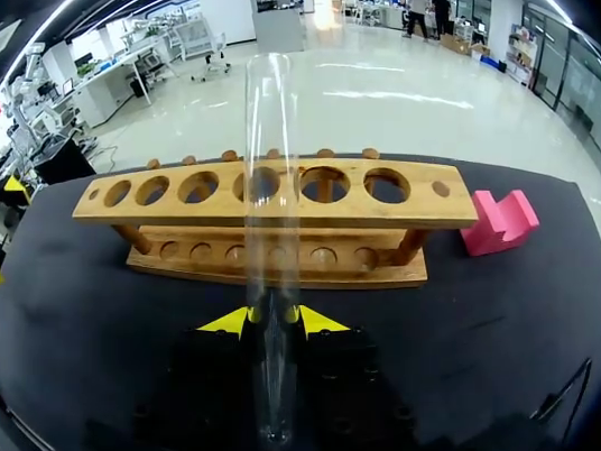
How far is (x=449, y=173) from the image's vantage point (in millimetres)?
103

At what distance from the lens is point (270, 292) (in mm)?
90

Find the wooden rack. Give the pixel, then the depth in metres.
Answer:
(274,214), 0.088 metres

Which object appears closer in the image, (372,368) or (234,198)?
(372,368)

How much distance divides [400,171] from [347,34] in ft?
16.74

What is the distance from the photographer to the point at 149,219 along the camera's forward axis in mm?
100

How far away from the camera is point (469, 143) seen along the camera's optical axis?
5.012 ft

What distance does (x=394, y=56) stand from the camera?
8.934ft

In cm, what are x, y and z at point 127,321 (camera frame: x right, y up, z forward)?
(-14.0, -8.0, 14.4)

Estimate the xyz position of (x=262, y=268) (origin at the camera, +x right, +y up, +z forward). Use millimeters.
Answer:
(-14, -17, 90)

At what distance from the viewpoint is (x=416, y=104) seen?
1838 millimetres

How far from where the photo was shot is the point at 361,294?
15.6cm

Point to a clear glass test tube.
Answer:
(274, 176)

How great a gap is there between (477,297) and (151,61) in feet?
14.04

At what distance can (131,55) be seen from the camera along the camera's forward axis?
193.8 centimetres

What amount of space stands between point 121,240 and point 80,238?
8.5cm

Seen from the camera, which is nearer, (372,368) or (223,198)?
(372,368)

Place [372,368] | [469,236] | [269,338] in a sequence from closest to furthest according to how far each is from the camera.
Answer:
[372,368] → [269,338] → [469,236]

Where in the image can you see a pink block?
(499, 220)

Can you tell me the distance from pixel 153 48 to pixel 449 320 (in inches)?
165.75
